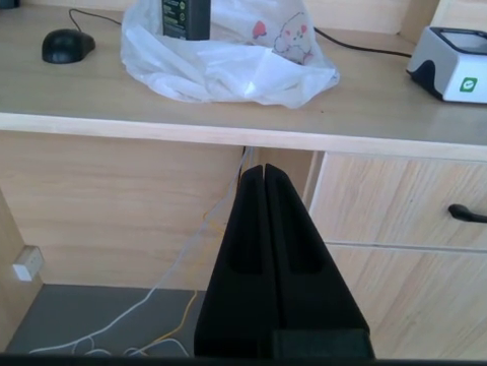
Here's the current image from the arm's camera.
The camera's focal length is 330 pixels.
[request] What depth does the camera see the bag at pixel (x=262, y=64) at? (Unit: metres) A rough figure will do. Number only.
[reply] 0.28
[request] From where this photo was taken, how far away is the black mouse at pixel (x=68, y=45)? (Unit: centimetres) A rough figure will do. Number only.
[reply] 44
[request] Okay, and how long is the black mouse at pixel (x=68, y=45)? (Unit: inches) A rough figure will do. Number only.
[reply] 3
